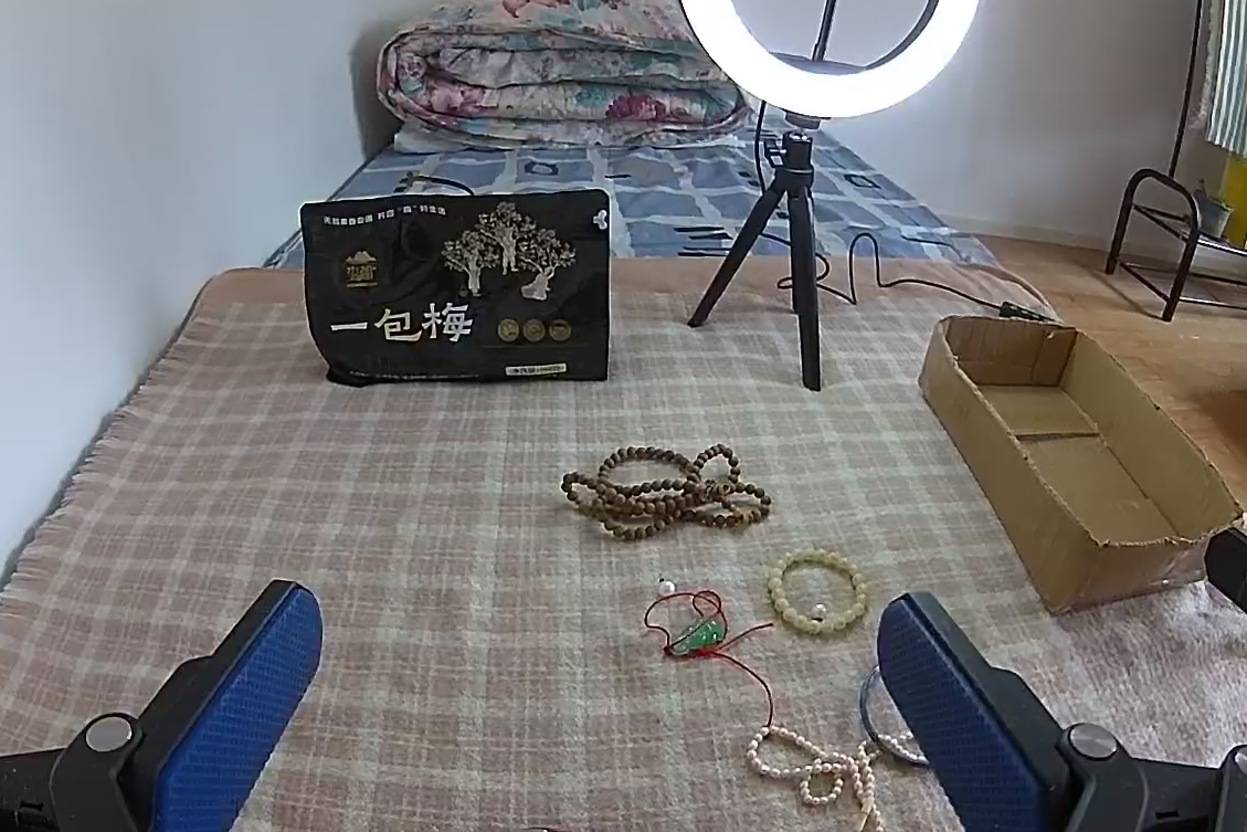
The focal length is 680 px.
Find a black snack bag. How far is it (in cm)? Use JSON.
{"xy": [458, 288], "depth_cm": 50.2}
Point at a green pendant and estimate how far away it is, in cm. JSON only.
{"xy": [698, 636], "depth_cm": 32.9}
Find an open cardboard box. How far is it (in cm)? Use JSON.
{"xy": [1077, 454], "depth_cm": 43.8}
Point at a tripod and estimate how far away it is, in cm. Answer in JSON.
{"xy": [802, 203], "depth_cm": 51.0}
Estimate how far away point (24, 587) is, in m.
0.32
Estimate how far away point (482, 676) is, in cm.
31.2
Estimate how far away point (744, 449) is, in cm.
46.2
